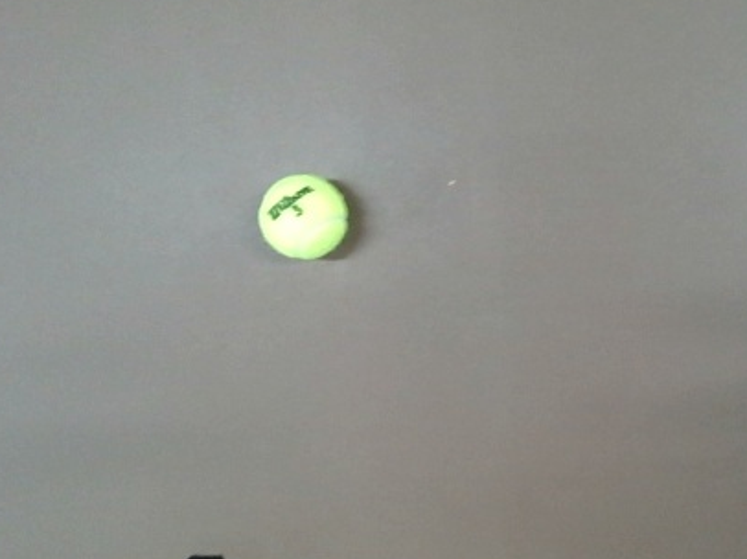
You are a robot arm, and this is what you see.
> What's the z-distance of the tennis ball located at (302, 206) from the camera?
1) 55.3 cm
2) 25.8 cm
1)
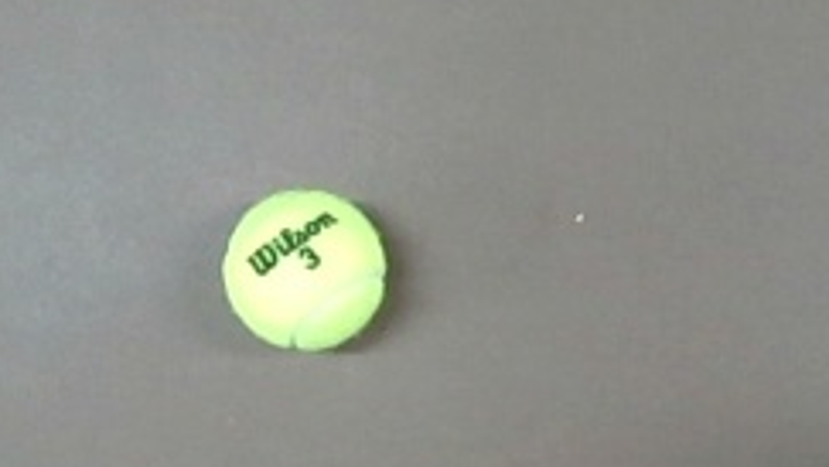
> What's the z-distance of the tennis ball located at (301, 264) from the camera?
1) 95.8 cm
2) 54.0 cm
2)
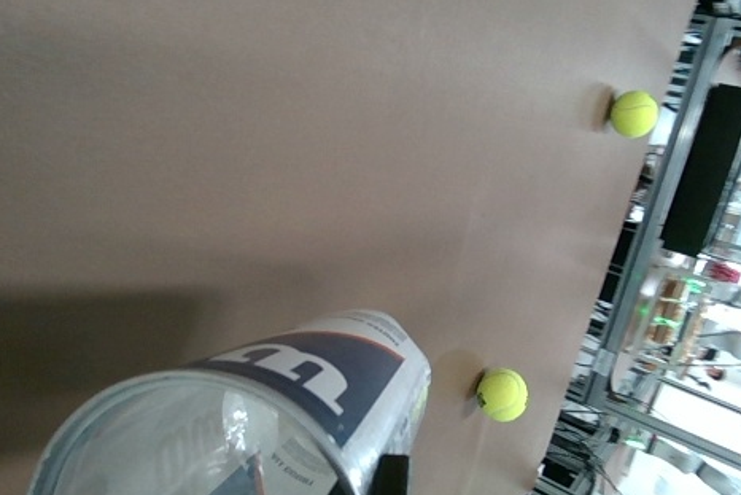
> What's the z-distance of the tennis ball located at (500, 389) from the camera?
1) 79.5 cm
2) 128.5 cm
1)
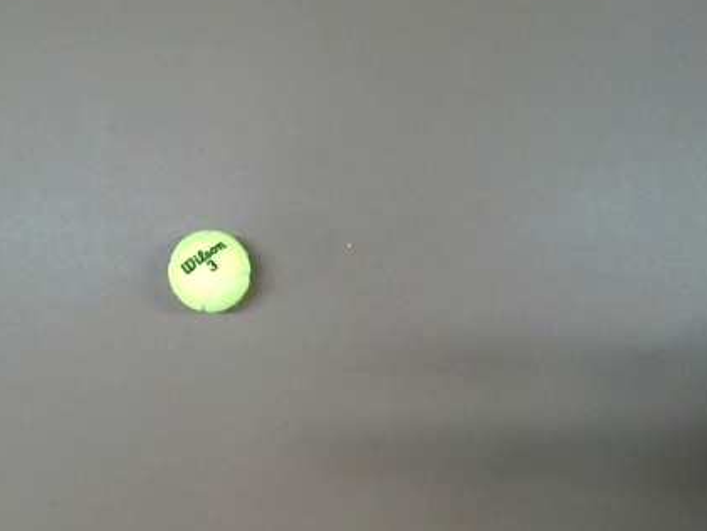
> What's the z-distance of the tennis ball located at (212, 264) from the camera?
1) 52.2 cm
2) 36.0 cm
1)
